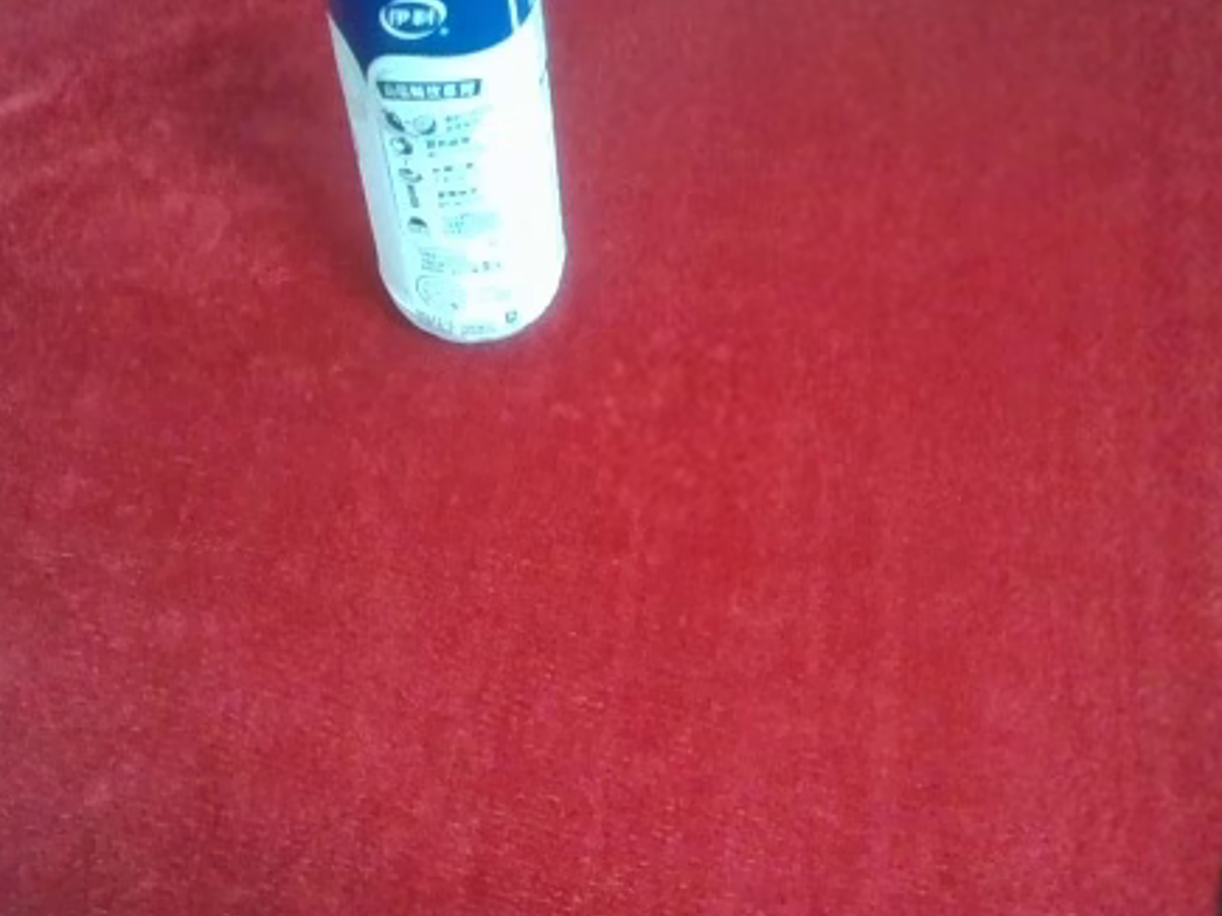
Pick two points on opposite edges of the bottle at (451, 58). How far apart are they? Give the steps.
True span: about 4.6 cm
Edge pixels: (342, 72), (543, 47)
Span in the image = sqrt((543 - 342)^2 + (72 - 47)^2) = 203 px
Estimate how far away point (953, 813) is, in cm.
39.3
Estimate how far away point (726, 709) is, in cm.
40.7
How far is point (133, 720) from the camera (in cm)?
40.9
